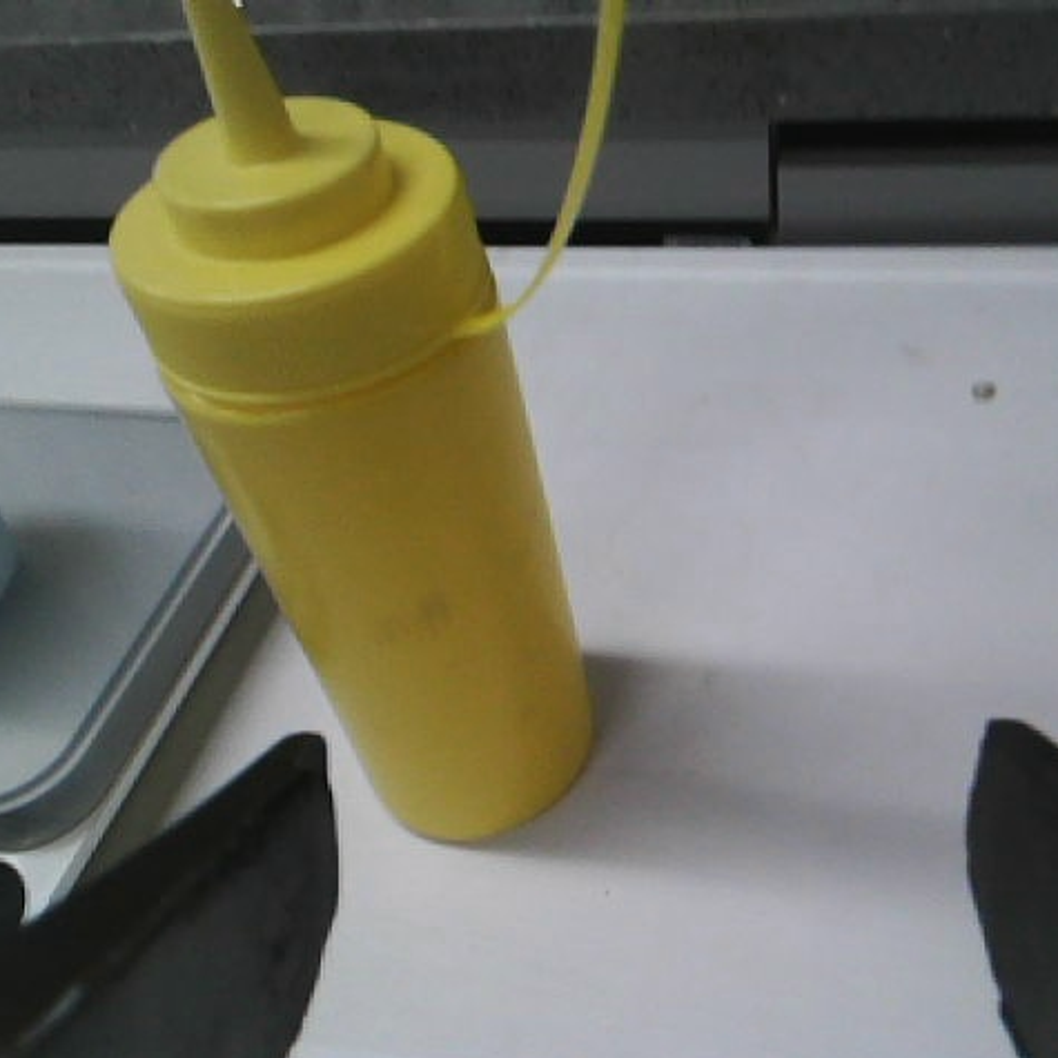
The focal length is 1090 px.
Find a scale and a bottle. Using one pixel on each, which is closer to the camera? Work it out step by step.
Scale: at (67, 684), depth ≈ 28.6 cm
Bottle: at (299, 257), depth ≈ 17.4 cm
Comparison: 17.4 < 28.6
Closer to the camera: bottle
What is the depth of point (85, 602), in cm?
30.6
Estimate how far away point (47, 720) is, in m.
0.28
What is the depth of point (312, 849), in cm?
10.3
